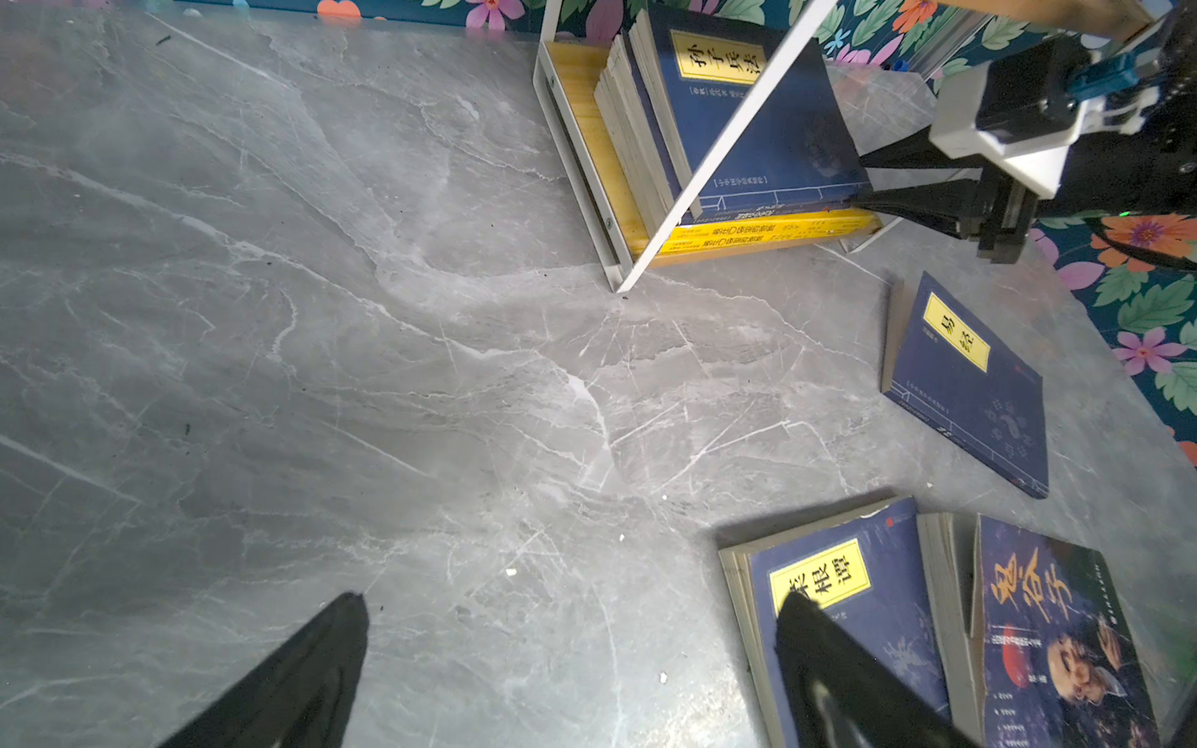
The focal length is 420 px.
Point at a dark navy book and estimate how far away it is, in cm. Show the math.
Pixel: (954, 375)
Edges: (889, 317), (1047, 462)
Size in pixels = √((1047 - 889)² + (462 - 317)²) = 214 px
True size ≈ 19.7 cm
Depth = focal length · true size / size in pixels = 420 · 19.7 / 214 = 38.7 cm
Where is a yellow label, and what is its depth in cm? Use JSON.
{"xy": [941, 318], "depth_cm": 40.9}
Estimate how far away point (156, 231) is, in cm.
23.7
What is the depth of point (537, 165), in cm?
34.2
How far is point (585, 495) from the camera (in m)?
0.262
